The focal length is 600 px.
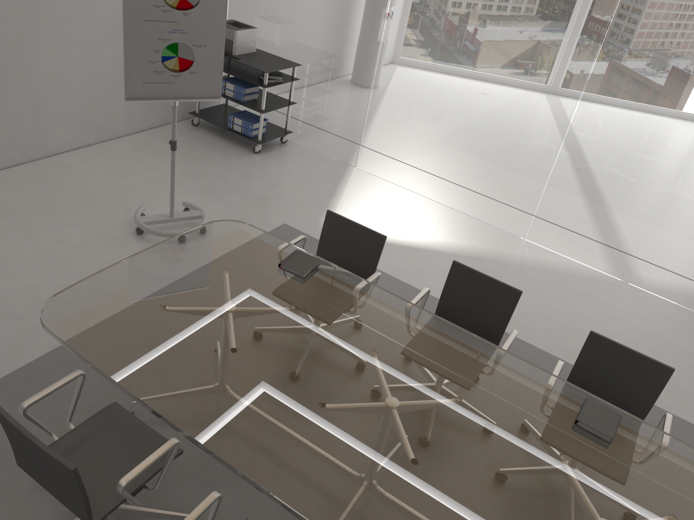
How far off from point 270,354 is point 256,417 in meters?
0.37

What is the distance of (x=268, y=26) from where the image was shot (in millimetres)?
6191

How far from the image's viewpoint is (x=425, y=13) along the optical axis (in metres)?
5.28

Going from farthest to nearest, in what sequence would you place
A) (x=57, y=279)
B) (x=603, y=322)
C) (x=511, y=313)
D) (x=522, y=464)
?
(x=603, y=322), (x=57, y=279), (x=511, y=313), (x=522, y=464)

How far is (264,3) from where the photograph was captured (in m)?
6.11

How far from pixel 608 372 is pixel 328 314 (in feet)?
4.84

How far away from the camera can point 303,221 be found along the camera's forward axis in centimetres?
514

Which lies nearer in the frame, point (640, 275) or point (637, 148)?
point (637, 148)

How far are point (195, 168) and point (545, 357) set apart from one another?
350cm

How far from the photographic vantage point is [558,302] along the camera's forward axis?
4779mm

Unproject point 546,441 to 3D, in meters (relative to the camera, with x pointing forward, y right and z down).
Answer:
(2.49, 0.83, 0.75)

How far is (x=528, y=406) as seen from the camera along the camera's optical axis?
104 inches

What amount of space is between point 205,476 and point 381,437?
104 cm

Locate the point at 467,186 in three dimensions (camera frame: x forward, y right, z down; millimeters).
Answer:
(5692, 1146, -696)

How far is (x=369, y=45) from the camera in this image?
5674mm

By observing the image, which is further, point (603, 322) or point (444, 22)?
point (444, 22)

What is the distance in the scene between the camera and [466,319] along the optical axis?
3.49 meters

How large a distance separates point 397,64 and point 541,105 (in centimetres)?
138

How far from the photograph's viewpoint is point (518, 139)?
207 inches

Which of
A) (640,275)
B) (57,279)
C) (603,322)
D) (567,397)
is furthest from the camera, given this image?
(640,275)

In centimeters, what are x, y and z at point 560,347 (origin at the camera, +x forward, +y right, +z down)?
(427, 152, 62)

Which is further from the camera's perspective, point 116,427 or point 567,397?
point 567,397

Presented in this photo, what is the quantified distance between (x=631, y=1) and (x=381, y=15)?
2.10 meters
